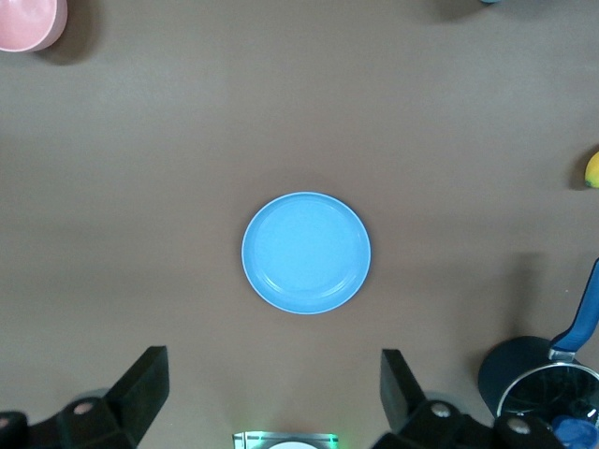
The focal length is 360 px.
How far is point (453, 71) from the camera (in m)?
0.511
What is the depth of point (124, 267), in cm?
60.3
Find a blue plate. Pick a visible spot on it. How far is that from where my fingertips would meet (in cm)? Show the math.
Where the fingertips would meet: at (278, 357), depth ≈ 16.4 cm
Blue plate: at (306, 253), depth ≈ 58.1 cm
Ahead = object depth - fingertip depth = 58.1 - 16.4 = 41.7 cm
Right of the fingertips ≈ 1.8 cm
Down from the fingertips ≈ -1.6 cm
Straight-line distance = √(ahead² + right² + down²) = √(41.7² + 1.8² + (-1.6)²) = 41.8 cm
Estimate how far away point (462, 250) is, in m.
0.577
